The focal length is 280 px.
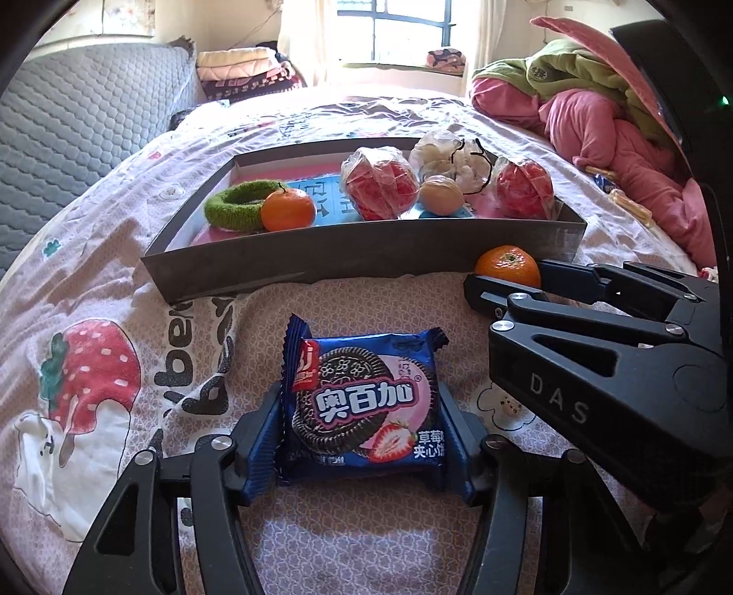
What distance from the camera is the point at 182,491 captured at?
58 millimetres

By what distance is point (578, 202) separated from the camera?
276mm

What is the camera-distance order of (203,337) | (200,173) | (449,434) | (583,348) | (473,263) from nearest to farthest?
(583,348) < (449,434) < (203,337) < (473,263) < (200,173)

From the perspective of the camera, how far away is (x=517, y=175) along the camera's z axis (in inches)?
6.55

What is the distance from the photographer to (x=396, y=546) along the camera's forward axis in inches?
2.82

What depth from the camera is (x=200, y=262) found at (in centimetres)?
13.9

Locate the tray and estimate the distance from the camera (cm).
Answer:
(321, 261), 14.9 cm

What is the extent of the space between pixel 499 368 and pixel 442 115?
71.6 cm

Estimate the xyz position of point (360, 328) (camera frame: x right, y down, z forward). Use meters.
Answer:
(-0.001, 0.007, 0.134)

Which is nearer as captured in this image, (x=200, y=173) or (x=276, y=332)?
(x=276, y=332)

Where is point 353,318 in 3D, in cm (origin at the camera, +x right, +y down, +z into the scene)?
(-0.4, 0.2, 13.8)

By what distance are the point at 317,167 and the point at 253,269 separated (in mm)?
208

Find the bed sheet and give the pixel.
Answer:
(115, 256)

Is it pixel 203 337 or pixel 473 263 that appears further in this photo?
pixel 473 263

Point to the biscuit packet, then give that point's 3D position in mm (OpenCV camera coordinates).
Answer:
(362, 403), at (0, 30, 93)

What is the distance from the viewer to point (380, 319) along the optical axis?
137mm

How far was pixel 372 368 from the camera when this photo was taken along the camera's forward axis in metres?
0.099

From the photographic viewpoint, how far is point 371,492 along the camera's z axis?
8.6cm

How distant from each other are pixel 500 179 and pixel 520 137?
41.1cm

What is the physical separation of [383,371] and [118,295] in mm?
219
